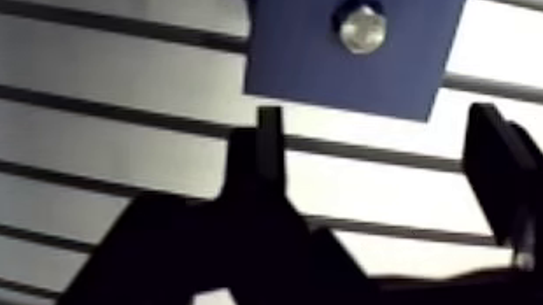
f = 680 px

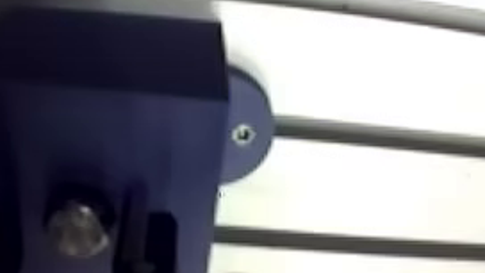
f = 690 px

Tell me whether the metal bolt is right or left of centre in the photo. left
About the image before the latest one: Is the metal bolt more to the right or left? right
